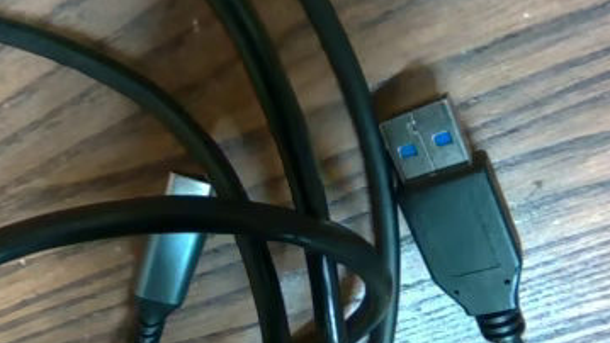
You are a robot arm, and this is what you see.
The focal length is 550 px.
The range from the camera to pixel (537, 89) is 101 mm.
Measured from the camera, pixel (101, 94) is 99 mm away.
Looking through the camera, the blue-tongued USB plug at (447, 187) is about 100 mm away.
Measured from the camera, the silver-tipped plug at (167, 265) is 104 mm away.
